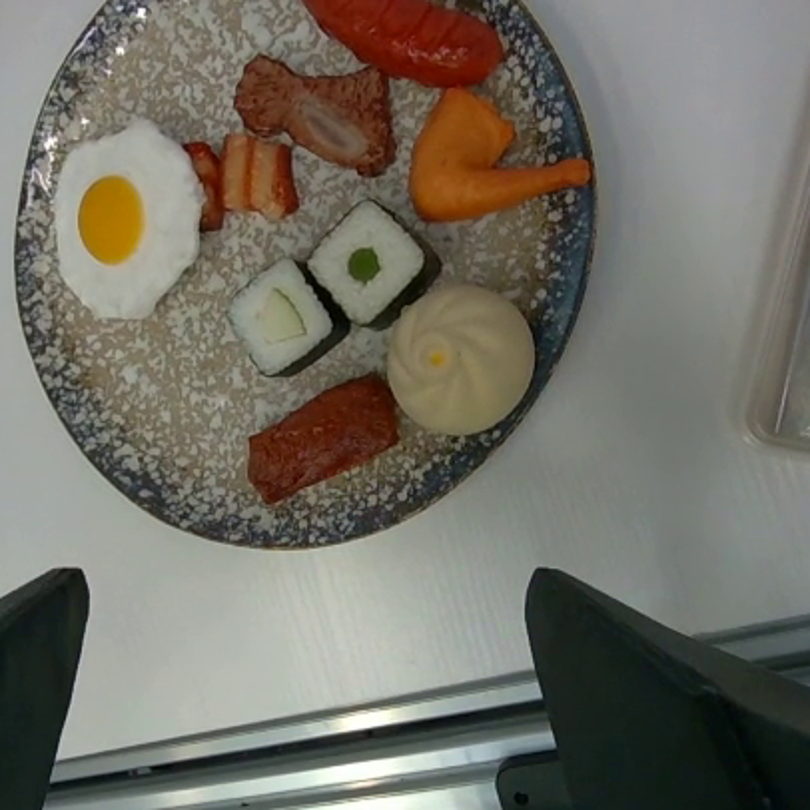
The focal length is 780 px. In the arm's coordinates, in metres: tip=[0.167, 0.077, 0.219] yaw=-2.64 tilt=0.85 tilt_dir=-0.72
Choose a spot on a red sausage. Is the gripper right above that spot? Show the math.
Red sausage: pixel (421, 40)
Where the gripper would land: (480, 490)
Offset right in the picture ≈ -0.019 m
Offset up in the picture ≈ 0.178 m
Picture right, in the arm's axes = (cos(yaw), sin(yaw)) = (cos(-2.64), sin(-2.64)) = (-0.877, -0.481)
Picture up, in the arm's axes = (-sin(yaw), cos(yaw)) = (0.481, -0.877)
Move = offset right * picture right + offset up * picture up = -0.019 * (-0.877, -0.481) + 0.178 * (0.481, -0.877) = (0.102, -0.147) m
Goal = tip + move = (0.167, 0.077) + (0.102, -0.147) = (0.269, -0.070) m
Distance to move = sqrt(0.102^2 + (-0.147)^2) = 0.179 m
Lined up (within 0.02 m)? 0.179 >= 0.02, so no
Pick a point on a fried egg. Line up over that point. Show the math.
Fried egg: pixel (130, 190)
Where the gripper would land: (480, 490)
Offset right in the picture ≈ -0.152 m
Offset up in the picture ≈ 0.136 m
Picture right, in the arm's axes = (cos(yaw), sin(yaw)) = (cos(-2.64), sin(-2.64)) = (-0.877, -0.481)
Picture up, in the arm's axes = (-sin(yaw), cos(yaw)) = (0.481, -0.877)
Move = offset right * picture right + offset up * picture up = -0.152 * (-0.877, -0.481) + 0.136 * (0.481, -0.877) = (0.199, -0.046) m
Goal = tip + move = (0.167, 0.077) + (0.199, -0.046) = (0.366, 0.031) m
Distance to move = sqrt(0.199^2 + (-0.046)^2) = 0.204 m
Lined up before the move (within 0.02 m)? 0.204 >= 0.02, so no
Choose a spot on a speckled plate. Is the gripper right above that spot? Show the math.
Speckled plate: pixel (160, 398)
Where the gripper would land: (480, 490)
Offset right in the picture ≈ -0.155 m
Offset up in the picture ≈ 0.043 m
Picture right, in the arm's axes = (cos(yaw), sin(yaw)) = (cos(-2.64), sin(-2.64)) = (-0.877, -0.481)
Picture up, in the arm's axes = (-sin(yaw), cos(yaw)) = (0.481, -0.877)
Move = offset right * picture right + offset up * picture up = -0.155 * (-0.877, -0.481) + 0.043 * (0.481, -0.877) = (0.157, 0.037) m
Goal = tip + move = (0.167, 0.077) + (0.157, 0.037) = (0.324, 0.114) m
Distance to move = sqrt(0.157^2 + 0.037^2) = 0.161 m
Lined up (within 0.02 m)? 0.161 >= 0.02, so no
